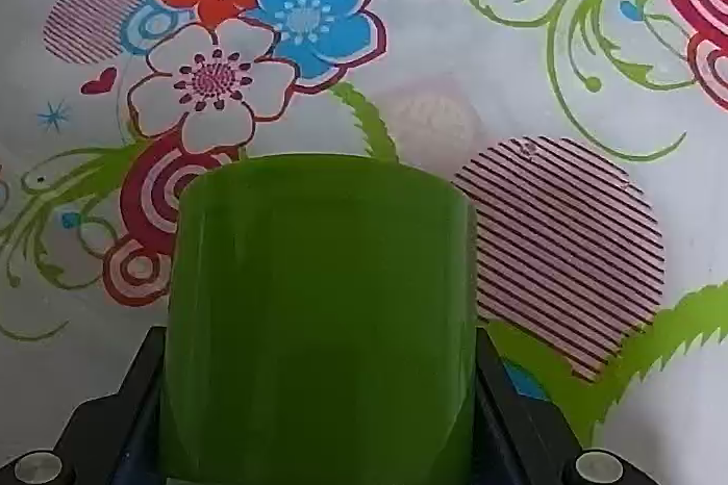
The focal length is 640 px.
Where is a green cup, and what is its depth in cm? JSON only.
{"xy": [323, 282], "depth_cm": 8.4}
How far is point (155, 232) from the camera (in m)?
0.140
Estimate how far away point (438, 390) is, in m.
0.084
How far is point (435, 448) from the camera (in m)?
0.081
